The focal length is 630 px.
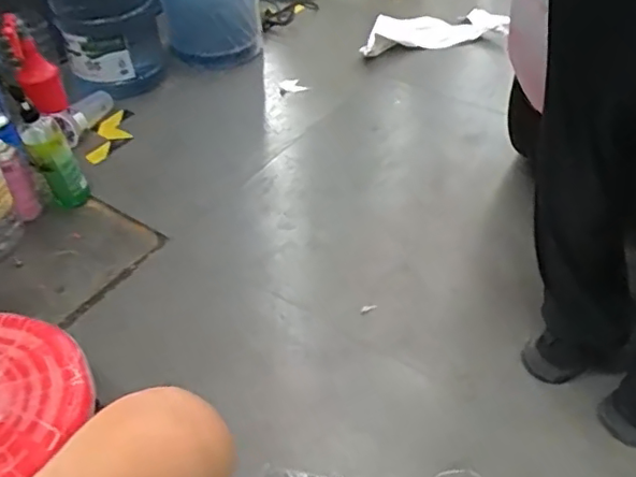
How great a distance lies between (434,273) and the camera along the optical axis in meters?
1.223

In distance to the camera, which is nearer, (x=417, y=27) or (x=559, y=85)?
(x=559, y=85)

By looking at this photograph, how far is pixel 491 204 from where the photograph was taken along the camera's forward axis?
1353 mm

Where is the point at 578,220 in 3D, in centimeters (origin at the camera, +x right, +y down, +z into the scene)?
(37.0, -2.5, 89.1)

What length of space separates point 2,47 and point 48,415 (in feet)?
3.347

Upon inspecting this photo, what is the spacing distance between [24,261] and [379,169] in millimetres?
779

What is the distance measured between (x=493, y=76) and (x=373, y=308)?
0.802 m

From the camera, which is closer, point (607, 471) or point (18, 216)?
point (607, 471)

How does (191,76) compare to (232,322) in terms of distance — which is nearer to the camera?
(232,322)

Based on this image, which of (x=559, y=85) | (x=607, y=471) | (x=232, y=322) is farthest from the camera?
(x=232, y=322)

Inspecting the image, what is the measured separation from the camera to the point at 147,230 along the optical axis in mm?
1286

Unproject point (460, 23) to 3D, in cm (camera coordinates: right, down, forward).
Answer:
(40.9, -61.8, 179.9)

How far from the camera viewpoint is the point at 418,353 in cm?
107.8

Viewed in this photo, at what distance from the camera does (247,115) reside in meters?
1.559

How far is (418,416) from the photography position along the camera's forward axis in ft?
3.248

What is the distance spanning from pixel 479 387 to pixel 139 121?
1035 millimetres

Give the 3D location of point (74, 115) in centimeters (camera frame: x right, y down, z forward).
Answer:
(-55.6, -28.1, 143.3)

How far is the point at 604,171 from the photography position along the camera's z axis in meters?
0.836

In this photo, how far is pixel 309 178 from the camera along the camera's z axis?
1.376 meters

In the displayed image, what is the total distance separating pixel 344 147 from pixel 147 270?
1.765 ft

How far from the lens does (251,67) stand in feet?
5.554

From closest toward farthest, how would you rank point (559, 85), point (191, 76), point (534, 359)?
point (559, 85), point (534, 359), point (191, 76)

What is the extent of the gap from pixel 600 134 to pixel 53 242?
1.029 metres
